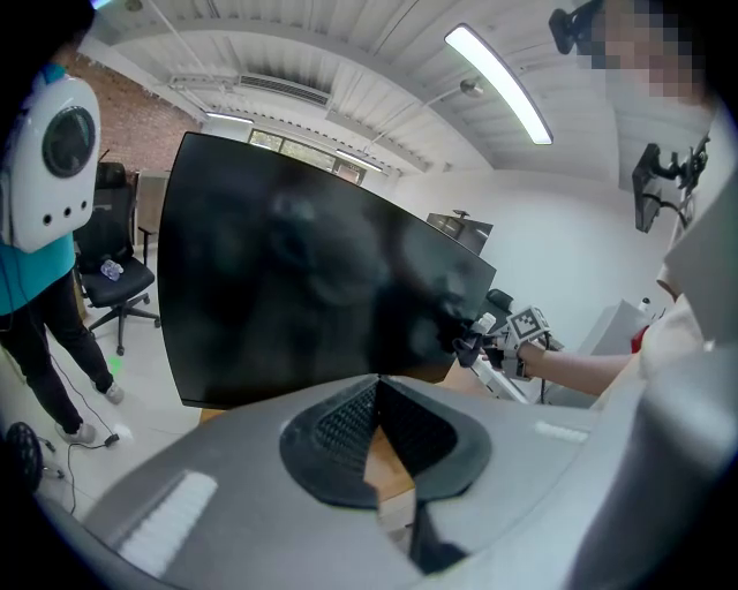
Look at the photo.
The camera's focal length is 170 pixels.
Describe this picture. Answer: A fisheye view from a gripper shows a large dark screen in a white-walled room, with a person in a teal top and black trousers at left and another person's arm wearing a device with a square black-and-white marker at right.
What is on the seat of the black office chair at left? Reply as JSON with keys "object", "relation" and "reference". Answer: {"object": "small crumpled pale item", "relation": "on", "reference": "black office chair seat"}
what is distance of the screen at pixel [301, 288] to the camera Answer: 0.7 feet
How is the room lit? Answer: The room is brightly lit, with a long white light fixture glowing on the ceiling.
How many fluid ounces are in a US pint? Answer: There are 16 US fluid ounces in a US pint.
